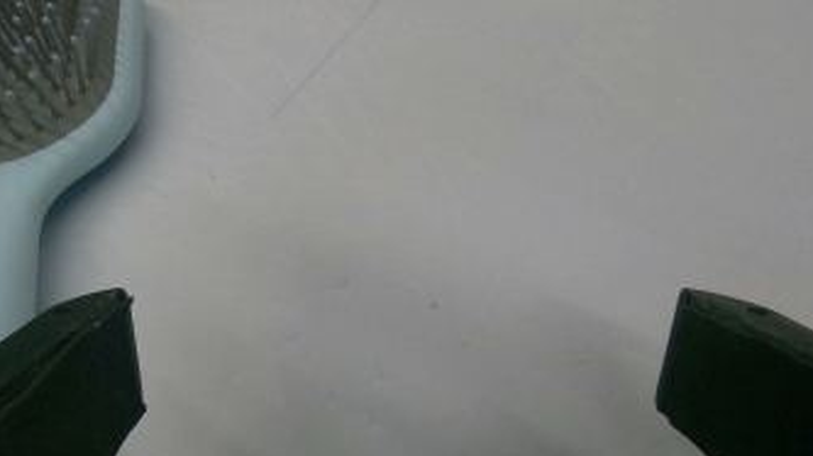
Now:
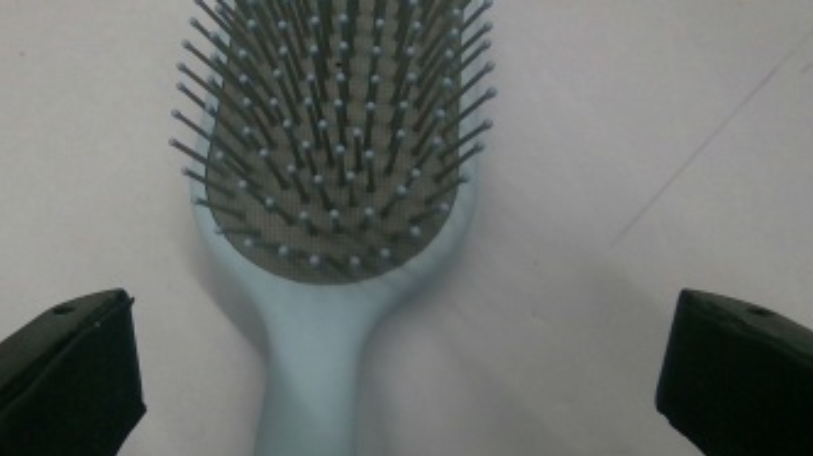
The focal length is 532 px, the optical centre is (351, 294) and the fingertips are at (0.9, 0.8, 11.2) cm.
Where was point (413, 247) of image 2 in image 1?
[75, 121]
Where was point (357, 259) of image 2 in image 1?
[25, 138]
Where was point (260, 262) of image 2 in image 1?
out of view
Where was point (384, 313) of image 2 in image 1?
[63, 181]
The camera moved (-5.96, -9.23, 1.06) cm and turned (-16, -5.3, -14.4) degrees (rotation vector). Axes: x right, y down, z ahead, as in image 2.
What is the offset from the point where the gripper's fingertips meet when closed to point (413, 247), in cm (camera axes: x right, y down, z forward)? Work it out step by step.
Same point in image 1: (75, 121)
Lens distortion: small
With the camera's turn undone = (75, 121) rotated by (16, 5.3, 14.4) degrees = (172, -121)
Parallax in y = -121 - 247 = -368 px
Pixels from centre = -121 - 294 = -415 px
Depth = (focal length × move down - pixels from centre × move ahead) / parallax = (532 × (-9.23) - (-415) × 1.06) / (-368) = (-4910.36 - (-439.9)) / (-368) = -4470.46 / (-368) = 12.1 cm
Right of the camera = (x - centre x) × depth / focal length = (413 - 351) × 12.1 / 532 = 1.4 cm
Down from the camera = (y - centre y) × depth / focal length = (247 - 294) × 12.1 / 532 = -1.1 cm
Offset = (right, down, depth) - fingertips = (1.4, -1.1, 12.1) - (0.9, 0.8, 11.2) = (0.5, -1.9, 0.9) cm
Is that point where the fingertips would close? maybe
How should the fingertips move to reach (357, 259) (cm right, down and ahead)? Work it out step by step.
Same point in image 1: (25, 138)
Lens distortion: small
With the camera's turn undone = (25, 138) rotated by (16, 5.3, 14.4) degrees = (118, -111)
Parallax in y = -111 - 259 = -370 px
Pixels from centre = -111 - 294 = -405 px
Depth = (focal length × move down - pixels from centre × move ahead) / parallax = (532 × (-9.23) - (-405) × 1.06) / (-370) = (-4910.36 - (-429.3)) / (-370) = -4481.06 / (-370) = 12.1 cm
Right of the camera = (x - centre x) × depth / focal length = (357 - 351) × 12.1 / 532 = 0.1 cm
Down from the camera = (y - centre y) × depth / focal length = (259 - 294) × 12.1 / 532 = -0.8 cm
Offset = (right, down, depth) - fingertips = (0.1, -0.8, 12.1) - (0.9, 0.8, 11.2) = (-0.8, -1.6, 0.9) cm
Is that point where the fingertips would close? maybe
